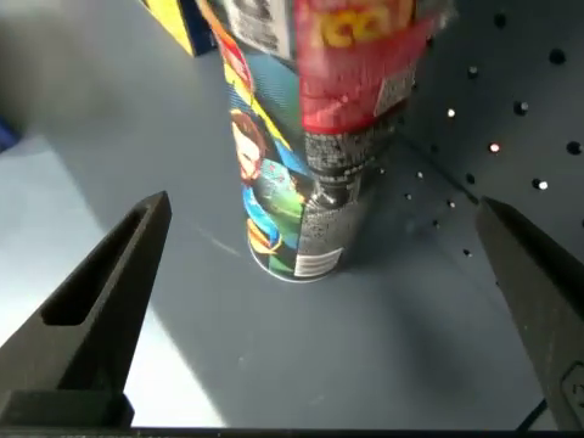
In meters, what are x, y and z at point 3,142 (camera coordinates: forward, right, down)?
(0.284, -0.206, -0.054)

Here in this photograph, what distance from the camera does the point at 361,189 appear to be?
14.8cm

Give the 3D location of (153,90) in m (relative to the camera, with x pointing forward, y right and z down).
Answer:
(0.318, -0.110, -0.103)

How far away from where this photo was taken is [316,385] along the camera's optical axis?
22.0 cm

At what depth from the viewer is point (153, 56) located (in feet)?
1.101

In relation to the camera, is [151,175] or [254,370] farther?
[151,175]

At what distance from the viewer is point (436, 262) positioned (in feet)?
0.825

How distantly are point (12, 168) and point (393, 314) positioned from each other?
0.922 ft

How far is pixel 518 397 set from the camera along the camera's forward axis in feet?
0.711

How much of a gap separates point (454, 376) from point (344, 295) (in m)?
0.076

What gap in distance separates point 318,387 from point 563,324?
162 millimetres

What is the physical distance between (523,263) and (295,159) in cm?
7.4

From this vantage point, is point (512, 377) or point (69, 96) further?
point (69, 96)

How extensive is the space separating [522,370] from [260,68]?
223 millimetres

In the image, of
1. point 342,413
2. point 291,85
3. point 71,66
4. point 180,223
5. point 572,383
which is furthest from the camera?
point 71,66

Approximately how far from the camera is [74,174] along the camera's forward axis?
282 mm

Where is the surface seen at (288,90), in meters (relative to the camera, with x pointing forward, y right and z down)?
(0.104, -0.001, -0.034)

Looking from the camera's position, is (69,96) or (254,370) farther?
(69,96)

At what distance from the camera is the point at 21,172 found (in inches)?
11.15

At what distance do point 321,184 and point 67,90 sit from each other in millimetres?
277

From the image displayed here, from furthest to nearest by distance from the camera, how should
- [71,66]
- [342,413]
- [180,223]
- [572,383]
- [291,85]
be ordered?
[71,66]
[180,223]
[342,413]
[291,85]
[572,383]

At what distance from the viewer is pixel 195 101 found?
312mm

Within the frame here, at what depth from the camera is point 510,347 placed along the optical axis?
0.750 feet
